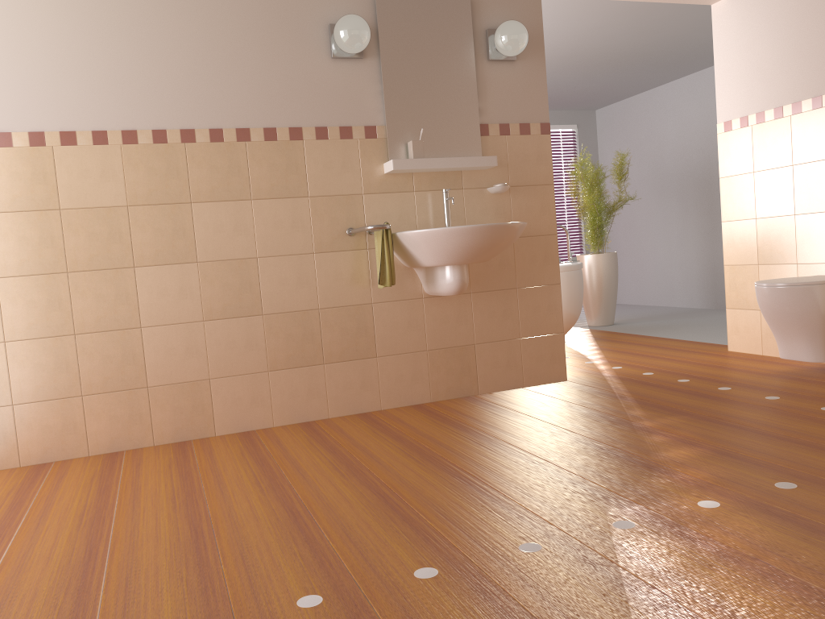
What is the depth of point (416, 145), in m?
3.449
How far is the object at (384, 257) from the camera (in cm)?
334.7
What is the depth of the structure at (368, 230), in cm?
332.3
